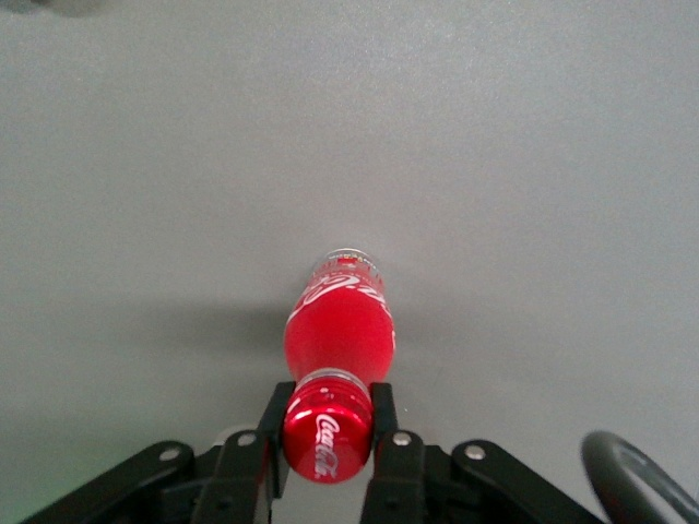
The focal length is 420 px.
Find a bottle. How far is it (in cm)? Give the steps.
Pixel: (339, 333)
Edges: (288, 365), (389, 366)
Size in pixels = √((389 − 288)² + (366 − 365)²) = 101 px
Actual size ≈ 4.0 cm
Distance from the camera = focal length × actual size ÷ size in pixels = 420 × 4.0 ÷ 101 = 16.6 cm
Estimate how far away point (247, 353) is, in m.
0.307
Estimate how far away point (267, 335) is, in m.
0.305
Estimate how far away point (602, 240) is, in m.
0.294
